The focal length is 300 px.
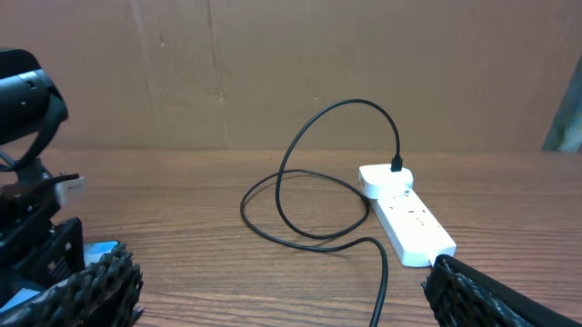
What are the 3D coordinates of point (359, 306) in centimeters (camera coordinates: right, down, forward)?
(7.0, 14.2, 28.8)

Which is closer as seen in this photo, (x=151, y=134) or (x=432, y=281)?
(x=432, y=281)

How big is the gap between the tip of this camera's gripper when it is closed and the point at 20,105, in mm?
261

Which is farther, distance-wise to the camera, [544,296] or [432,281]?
[544,296]

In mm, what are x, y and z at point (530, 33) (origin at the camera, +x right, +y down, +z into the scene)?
(413, -221, 499)

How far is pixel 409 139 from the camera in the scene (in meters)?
0.602

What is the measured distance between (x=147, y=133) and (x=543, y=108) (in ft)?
2.601

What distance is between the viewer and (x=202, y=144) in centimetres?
63.9

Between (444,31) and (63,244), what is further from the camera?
(444,31)

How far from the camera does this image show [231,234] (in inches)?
15.29

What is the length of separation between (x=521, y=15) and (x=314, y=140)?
0.411 metres

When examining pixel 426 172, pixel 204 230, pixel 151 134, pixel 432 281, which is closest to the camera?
pixel 432 281

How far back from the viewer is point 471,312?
0.077 metres

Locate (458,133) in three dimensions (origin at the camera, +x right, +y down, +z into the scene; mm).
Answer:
(341, -58, 588)

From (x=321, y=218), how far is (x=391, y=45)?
33.8 cm

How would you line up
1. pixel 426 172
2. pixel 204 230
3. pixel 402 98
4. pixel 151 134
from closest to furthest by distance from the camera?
pixel 204 230
pixel 426 172
pixel 402 98
pixel 151 134

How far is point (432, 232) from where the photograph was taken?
0.341 metres

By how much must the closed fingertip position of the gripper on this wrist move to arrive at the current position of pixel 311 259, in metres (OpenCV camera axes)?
(0.027, 0.079, 0.250)

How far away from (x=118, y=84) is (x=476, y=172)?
2.302 feet

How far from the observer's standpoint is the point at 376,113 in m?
0.583

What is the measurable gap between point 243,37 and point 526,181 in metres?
0.546

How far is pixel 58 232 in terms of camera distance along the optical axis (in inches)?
10.18

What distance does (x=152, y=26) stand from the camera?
1.769ft

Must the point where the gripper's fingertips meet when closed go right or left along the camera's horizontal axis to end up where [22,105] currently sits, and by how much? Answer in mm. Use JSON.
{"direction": "left", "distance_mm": 209}

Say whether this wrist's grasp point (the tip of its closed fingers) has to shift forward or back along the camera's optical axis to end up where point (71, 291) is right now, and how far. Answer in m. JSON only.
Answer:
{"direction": "back", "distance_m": 0.028}

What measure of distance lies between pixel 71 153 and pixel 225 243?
49.1 centimetres

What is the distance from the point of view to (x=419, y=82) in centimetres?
54.9
